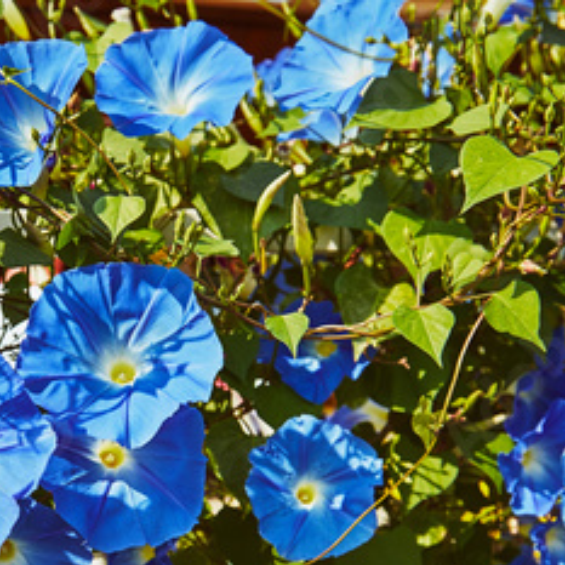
Input: Which is nearest the camera out of the green heart-shaped leaf located at (498,168) and the spot at pixel (549,379)?
Output: green heart-shaped leaf located at (498,168)
Input: Depth estimate for the spot at pixel (486,83), please. In centimeters, please.
Output: 64.0
Input: What's the distance from my viewpoint to the spot at pixel (173,73)? In centimeters, please.
Output: 58.8
Input: From the viewpoint of this shot, is the spot at pixel (391,379) under 90 cm away? (yes/no)
Output: yes
Input: In three-dimensional space, how far apart are the spot at pixel (486,83) and the green heart-shaped leaf located at (498,168)? In centimeters, please.
Output: 11.9
